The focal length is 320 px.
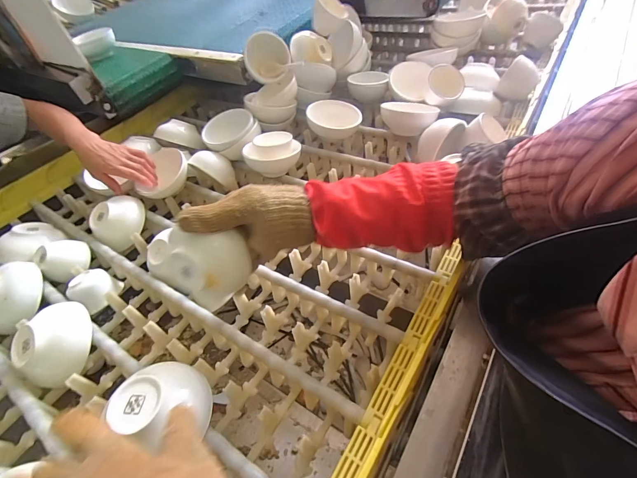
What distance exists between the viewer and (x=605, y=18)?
102.5cm

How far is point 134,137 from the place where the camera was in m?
0.788

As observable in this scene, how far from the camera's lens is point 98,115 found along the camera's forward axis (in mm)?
813

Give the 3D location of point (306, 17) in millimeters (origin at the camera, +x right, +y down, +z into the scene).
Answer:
(-30, -561, 819)

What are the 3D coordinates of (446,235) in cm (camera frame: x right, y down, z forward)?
(15.3, -0.4, 38.7)

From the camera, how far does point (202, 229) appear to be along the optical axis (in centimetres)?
36.2

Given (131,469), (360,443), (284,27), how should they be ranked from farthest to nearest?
(284,27) → (360,443) → (131,469)

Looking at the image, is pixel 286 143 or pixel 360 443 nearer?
pixel 360 443

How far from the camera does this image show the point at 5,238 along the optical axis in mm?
587

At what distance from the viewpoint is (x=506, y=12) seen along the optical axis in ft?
2.548

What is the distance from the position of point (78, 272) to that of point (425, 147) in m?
0.647

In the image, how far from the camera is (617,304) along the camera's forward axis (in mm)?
143

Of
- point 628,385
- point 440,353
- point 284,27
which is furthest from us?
point 284,27

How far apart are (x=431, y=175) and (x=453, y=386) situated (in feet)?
0.742

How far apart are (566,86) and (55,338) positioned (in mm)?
1614

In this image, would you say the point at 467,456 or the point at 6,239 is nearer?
the point at 467,456

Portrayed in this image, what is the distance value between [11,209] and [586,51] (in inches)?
68.45

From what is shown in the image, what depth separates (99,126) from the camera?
2.740 ft

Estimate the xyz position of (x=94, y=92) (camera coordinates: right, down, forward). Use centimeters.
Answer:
(-49.7, -32.7, 72.0)

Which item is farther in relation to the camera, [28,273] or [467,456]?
[28,273]

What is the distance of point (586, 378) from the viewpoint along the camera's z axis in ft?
0.596

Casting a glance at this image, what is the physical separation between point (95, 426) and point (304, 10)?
936 mm

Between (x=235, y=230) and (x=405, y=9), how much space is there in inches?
30.20
